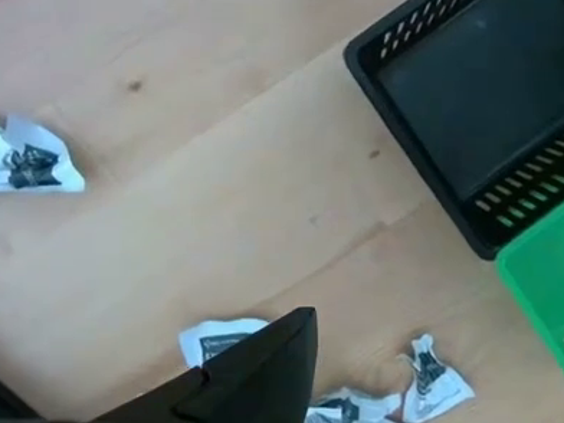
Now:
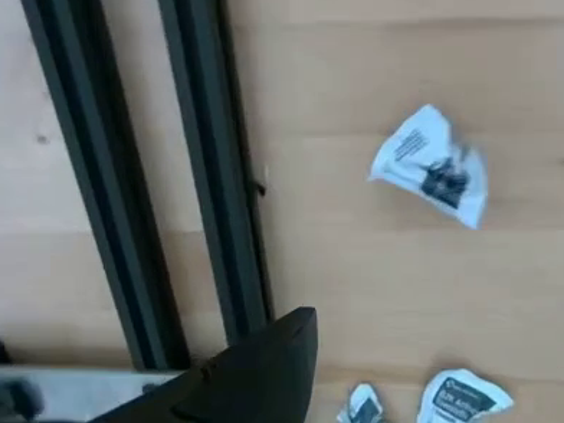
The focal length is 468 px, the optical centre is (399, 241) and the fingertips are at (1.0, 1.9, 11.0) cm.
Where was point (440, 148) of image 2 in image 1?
[1, 143]
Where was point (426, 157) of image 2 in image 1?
out of view
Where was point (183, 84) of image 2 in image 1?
out of view
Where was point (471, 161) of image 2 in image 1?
[43, 138]
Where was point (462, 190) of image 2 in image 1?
[52, 166]
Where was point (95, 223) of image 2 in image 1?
out of view
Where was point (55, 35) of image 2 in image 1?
out of view
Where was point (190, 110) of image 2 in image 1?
out of view
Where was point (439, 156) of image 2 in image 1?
[5, 150]
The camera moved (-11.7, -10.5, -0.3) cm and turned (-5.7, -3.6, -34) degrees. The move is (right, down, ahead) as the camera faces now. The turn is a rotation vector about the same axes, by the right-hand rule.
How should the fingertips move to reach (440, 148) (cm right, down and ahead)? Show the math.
In image 1: (1, 143)
Lens distortion: small
Corrected for the turn = (1, 143) rotated by (5.7, 3.6, 34) degrees = (164, -100)
Parallax in x = 164 − 440 = -276 px
Pixels from centre = 164 − 399 = -235 px
Depth = (focal length × move right − pixels from centre × move ahead) / parallax = (468 × (-11.7) − (-235) × (-0.3)) / (-276) = (-5475.6 − 70.5) / (-276) = -5546.1 / (-276) = 20.1 cm
Right of the camera = (x − centre x) × depth / focal length = (440 − 399) × 20.1 / 468 = 1.8 cm
Down from the camera = (y − centre y) × depth / focal length = (148 − 241) × 20.1 / 468 = -4.0 cm
Offset = (right, down, depth) − fingertips = (1.8, -4.0, 20.1) − (1.0, 1.9, 11.0) = (0.8, -5.9, 9.1) cm
Between the fingers? no
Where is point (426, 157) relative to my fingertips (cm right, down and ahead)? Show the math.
In image 1: out of view, so can't triangulate
Depth ≈ 20.0 cm
Right of the camera = (x − centre x) × depth / focal length = (426 − 399) × 20.0 / 468 = 1.2 cm
Down from the camera = (y − centre y) × depth / focal length = (157 − 241) × 20.0 / 468 = -3.6 cm
Offset = (right, down, depth) − fingertips = (1.2, -3.6, 20.0) − (1.0, 1.9, 11.0) = (0.2, -5.5, 9.0) cm
Between the fingers? no
